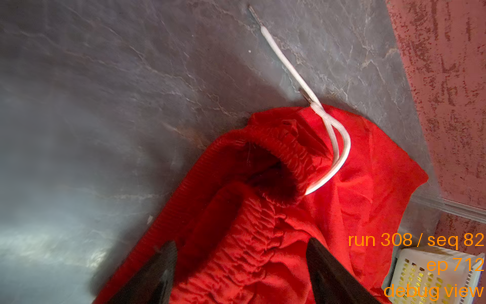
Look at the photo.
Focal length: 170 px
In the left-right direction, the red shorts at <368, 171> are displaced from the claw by 18 centimetres to the right.
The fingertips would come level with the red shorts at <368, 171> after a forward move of 13 centimetres.
